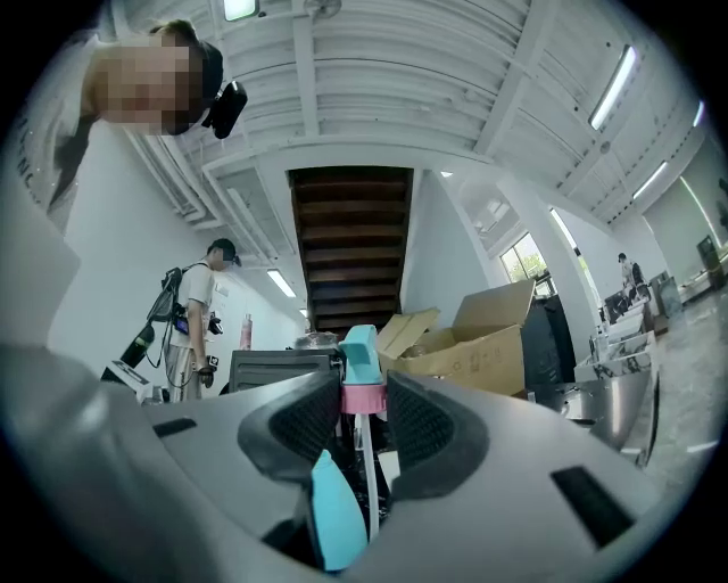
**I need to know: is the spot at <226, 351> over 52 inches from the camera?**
Yes.

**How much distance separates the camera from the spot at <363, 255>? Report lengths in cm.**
The camera is 194.9 centimetres from the spot at <363, 255>.

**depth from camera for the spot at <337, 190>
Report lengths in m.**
1.573 metres, roughly.

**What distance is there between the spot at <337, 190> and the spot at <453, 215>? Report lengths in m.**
It's about 1.117 metres.

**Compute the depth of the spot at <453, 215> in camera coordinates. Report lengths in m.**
About 1.193 metres.

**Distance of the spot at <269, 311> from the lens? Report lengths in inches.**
The depth is 134.8 inches.

